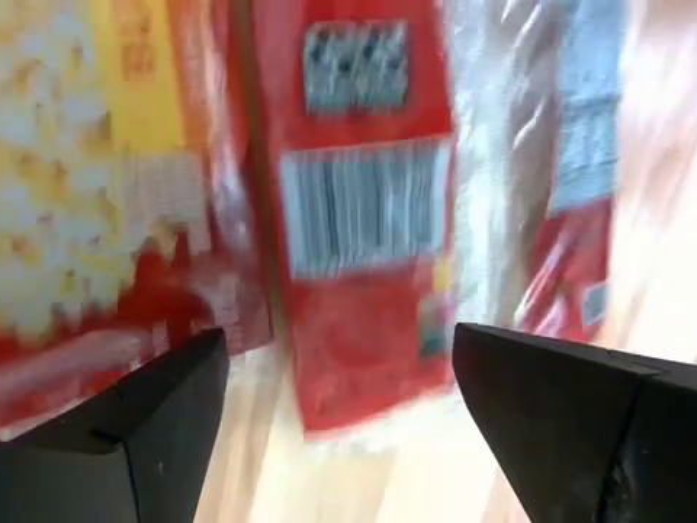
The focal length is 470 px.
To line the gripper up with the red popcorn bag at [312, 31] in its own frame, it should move 7 millimetres to the left and 68 millimetres up.
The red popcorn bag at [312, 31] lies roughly 70 millimetres from the fingertips.
